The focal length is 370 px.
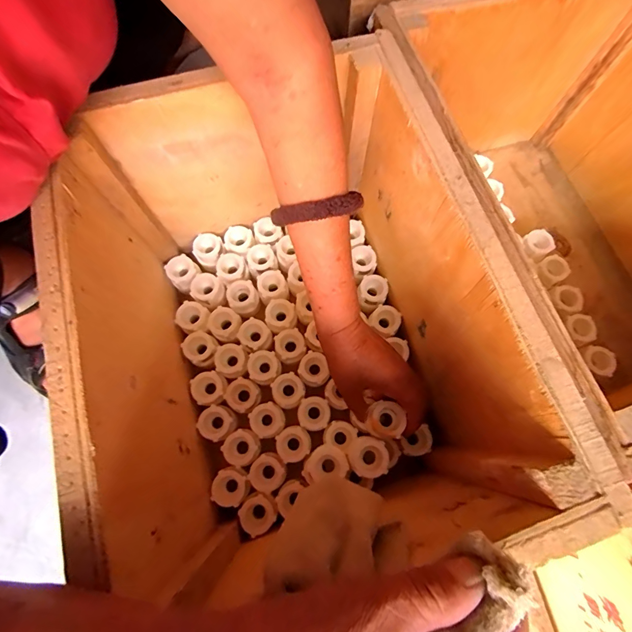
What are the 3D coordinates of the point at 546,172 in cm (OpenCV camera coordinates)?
(37.4, -23.3, 58.7)

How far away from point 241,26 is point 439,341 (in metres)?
0.302

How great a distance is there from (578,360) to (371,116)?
278 millimetres

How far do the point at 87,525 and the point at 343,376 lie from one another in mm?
226

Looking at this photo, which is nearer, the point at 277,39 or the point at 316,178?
the point at 277,39

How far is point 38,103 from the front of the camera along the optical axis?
0.208 m

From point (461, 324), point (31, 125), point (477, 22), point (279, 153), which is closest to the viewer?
point (31, 125)

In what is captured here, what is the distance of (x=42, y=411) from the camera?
1.574 feet

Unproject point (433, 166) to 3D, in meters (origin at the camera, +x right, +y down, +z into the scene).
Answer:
(0.090, -0.115, 0.279)

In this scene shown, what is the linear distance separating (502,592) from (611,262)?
544mm

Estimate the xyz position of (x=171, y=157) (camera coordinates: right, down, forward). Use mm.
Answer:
(-140, -155, 358)

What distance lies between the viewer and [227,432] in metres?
0.433

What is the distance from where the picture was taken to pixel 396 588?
0.531 feet

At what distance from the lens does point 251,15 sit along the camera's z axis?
0.672 feet

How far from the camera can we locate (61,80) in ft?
0.732

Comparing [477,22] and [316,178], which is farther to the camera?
[477,22]

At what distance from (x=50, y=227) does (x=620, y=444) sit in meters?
0.402

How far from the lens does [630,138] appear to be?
18.52 inches

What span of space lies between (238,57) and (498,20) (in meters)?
0.302

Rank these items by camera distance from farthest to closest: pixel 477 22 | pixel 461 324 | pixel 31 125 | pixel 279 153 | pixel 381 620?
pixel 477 22 > pixel 461 324 > pixel 279 153 > pixel 31 125 > pixel 381 620

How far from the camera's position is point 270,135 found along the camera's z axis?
10.62 inches

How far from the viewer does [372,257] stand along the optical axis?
1.593 feet

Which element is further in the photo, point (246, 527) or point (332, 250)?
point (246, 527)
